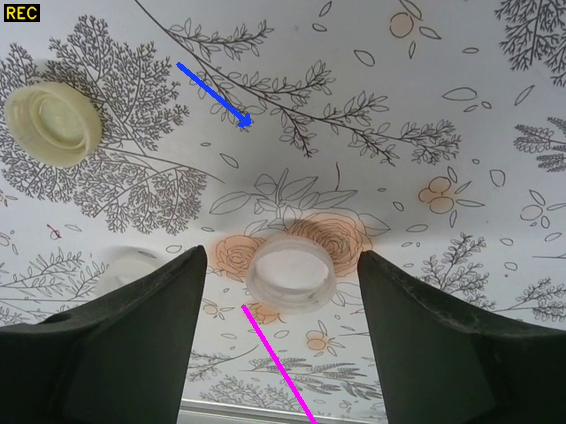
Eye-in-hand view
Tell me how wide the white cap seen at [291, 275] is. Roughly 4.2 cm
